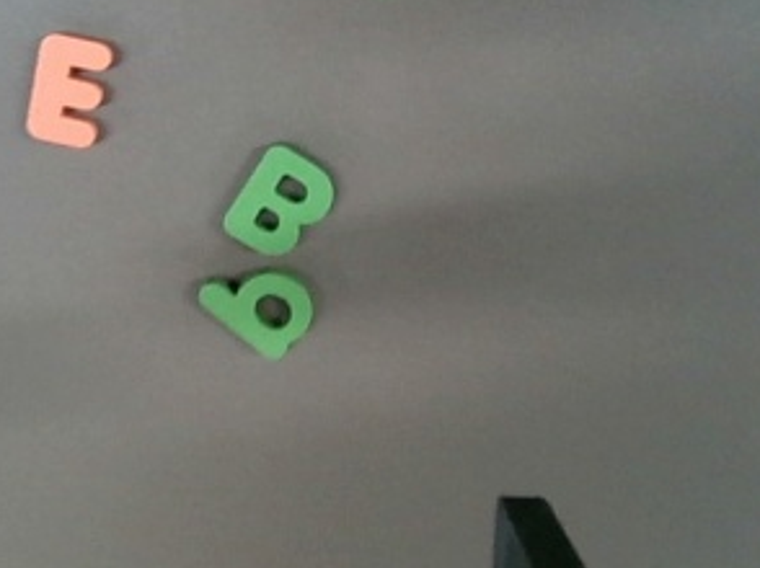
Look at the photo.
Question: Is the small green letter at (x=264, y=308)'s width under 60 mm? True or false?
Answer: True.

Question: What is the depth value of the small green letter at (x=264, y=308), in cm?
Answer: Close to 31 cm.

